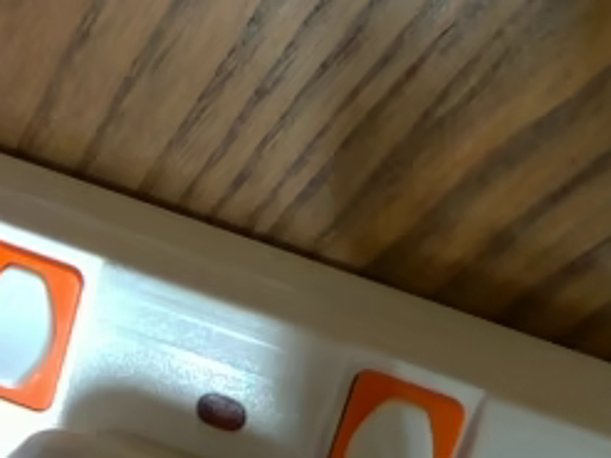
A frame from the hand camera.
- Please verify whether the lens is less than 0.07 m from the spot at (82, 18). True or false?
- false
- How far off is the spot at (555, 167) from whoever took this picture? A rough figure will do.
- 0.11 m
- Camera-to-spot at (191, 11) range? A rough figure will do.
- 0.11 m
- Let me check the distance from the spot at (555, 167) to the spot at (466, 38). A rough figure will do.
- 0.02 m
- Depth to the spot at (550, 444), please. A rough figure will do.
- 0.10 m
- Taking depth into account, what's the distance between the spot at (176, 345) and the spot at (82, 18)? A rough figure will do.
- 0.05 m
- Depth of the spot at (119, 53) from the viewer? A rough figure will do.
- 0.12 m
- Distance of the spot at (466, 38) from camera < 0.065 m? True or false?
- false
